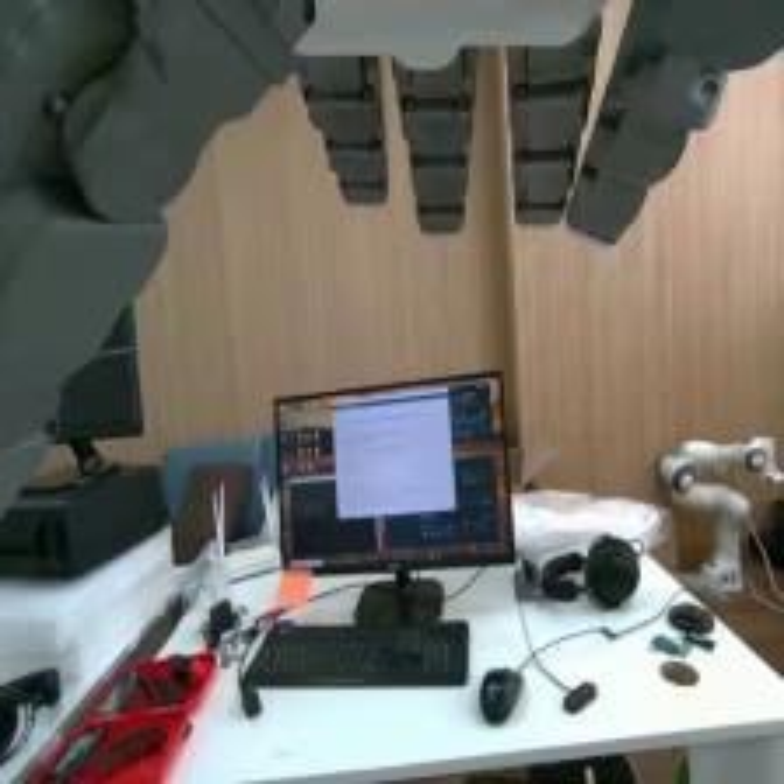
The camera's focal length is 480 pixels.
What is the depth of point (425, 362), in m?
2.671
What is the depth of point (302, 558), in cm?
111.8
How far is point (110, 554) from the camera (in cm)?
114.6
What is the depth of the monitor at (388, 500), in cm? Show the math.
Real size ≈ 52.3 cm
Opposite edges: (282, 508), (509, 492)
Apparent size = sqrt((509 - 282)^2 + (508 - 492)^2) = 228 px
Depth = focal length * real size / apparent size = 480 * 52.3 / 228 = 110.1 cm
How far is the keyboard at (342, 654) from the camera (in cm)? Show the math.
Real size ≈ 42.5 cm
Opposite edges: (260, 654), (467, 654)
Apparent size = 467 - 260 = 207 px
Depth = focal length * real size / apparent size = 480 * 42.5 / 207 = 98.6 cm
